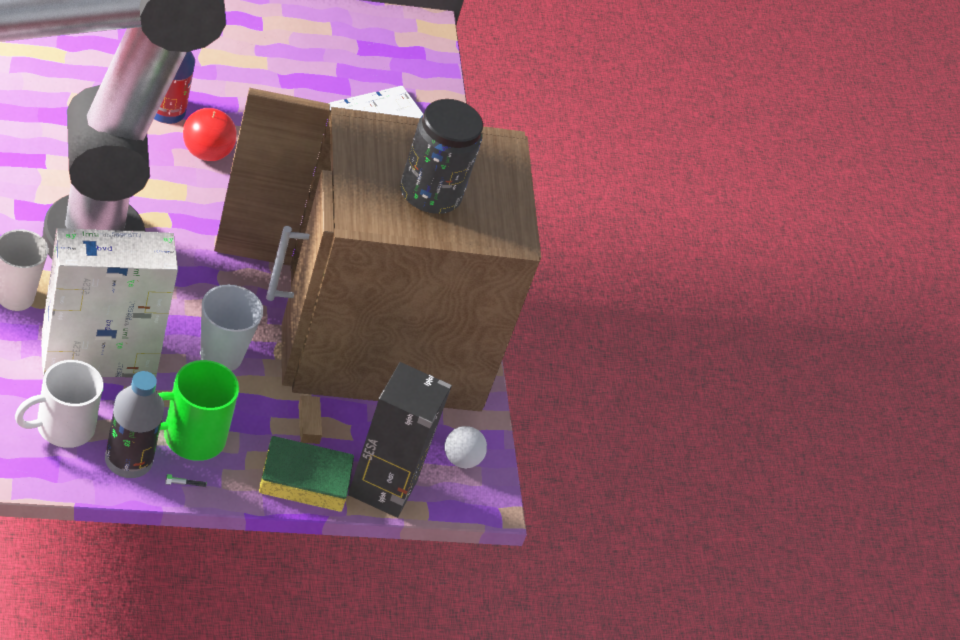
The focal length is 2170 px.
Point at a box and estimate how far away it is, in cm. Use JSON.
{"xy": [399, 439], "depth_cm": 275.6}
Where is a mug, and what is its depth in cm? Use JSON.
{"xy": [200, 410], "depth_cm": 276.8}
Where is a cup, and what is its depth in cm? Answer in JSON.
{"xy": [20, 267], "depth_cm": 286.0}
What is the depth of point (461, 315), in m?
2.862
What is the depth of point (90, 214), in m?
2.954
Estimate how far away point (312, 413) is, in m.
2.919
